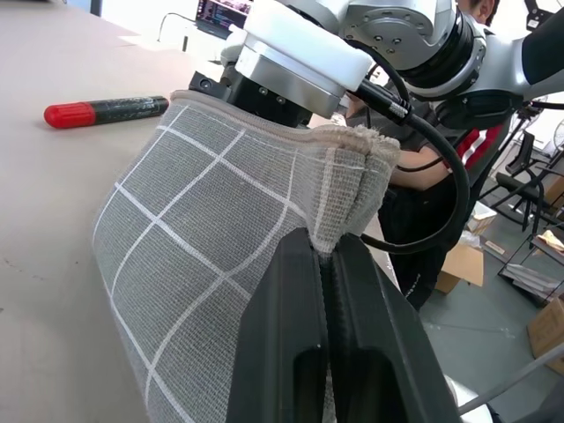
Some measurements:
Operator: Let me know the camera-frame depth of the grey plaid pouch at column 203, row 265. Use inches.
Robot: 5
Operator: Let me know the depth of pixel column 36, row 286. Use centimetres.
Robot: 14
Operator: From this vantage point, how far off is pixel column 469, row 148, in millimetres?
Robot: 881
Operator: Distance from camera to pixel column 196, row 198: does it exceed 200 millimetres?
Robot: nope
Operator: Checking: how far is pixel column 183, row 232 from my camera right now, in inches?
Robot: 5
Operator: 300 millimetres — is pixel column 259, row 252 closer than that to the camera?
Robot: yep
